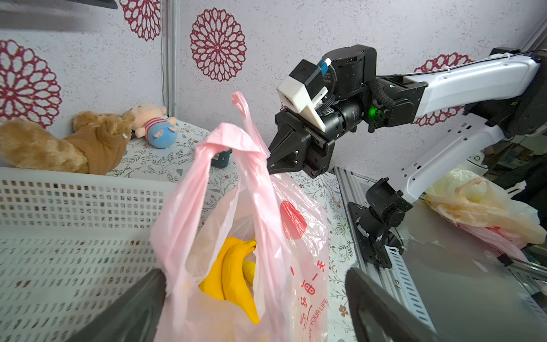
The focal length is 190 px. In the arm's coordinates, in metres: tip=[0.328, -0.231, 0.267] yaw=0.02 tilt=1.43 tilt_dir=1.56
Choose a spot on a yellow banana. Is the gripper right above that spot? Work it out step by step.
Yellow banana: pixel (234, 285)
Going straight down, the gripper lands: below the picture
Error right in the picture ≈ 0.004 m
Error up in the picture ≈ 0.084 m
Picture right, in the arm's axes = (cos(yaw), sin(yaw)) = (cos(0.02), sin(0.02)) = (1.000, 0.020)
Picture up, in the arm's axes = (-sin(yaw), cos(yaw)) = (-0.020, 1.000)
Move = error right × picture right + error up × picture up = 0.004 × (1.000, 0.020) + 0.084 × (-0.020, 1.000) = (0.002, 0.084) m
New position = tip + move = (0.328, -0.231) + (0.002, 0.084) = (0.330, -0.147) m
Distance to move = √(0.002² + 0.084²) = 0.084 m
Lined up (within 0.02 m)? 0.084 ≥ 0.02, so no
